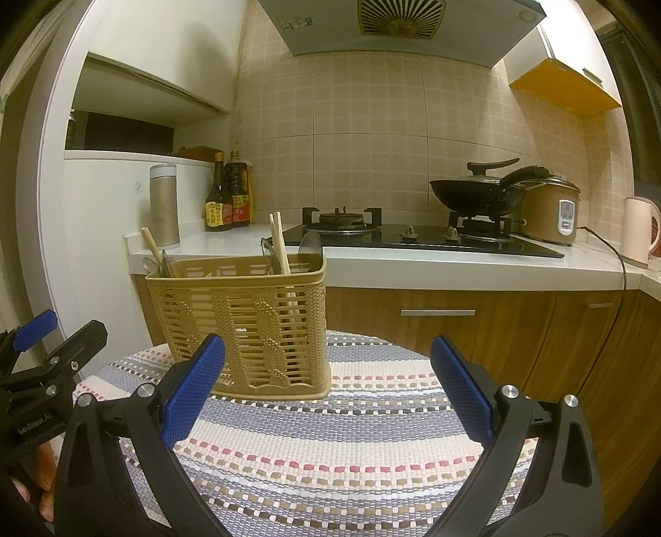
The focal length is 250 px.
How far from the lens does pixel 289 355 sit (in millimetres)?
232

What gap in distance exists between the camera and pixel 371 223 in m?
0.72

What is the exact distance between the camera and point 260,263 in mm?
274

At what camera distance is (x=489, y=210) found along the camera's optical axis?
578 mm

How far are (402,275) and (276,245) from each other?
0.741 ft

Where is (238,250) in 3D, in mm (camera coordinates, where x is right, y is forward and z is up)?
(-176, 470, 35)

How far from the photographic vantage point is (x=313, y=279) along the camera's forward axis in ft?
0.69

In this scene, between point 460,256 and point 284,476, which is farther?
point 460,256

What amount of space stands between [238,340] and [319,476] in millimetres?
144

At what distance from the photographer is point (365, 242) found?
50.1 centimetres

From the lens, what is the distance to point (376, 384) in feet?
0.87

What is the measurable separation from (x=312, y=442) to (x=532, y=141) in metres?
1.31

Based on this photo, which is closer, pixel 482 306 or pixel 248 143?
pixel 482 306

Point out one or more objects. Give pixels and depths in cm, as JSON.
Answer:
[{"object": "striped tabletop", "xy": [331, 446], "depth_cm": 18.8}]

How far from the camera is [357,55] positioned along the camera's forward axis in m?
0.78

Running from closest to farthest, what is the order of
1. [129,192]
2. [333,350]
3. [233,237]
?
[333,350] < [129,192] < [233,237]

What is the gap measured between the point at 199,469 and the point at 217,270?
0.22 metres

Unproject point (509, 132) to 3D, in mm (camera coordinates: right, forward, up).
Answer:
(772, 775, 588)
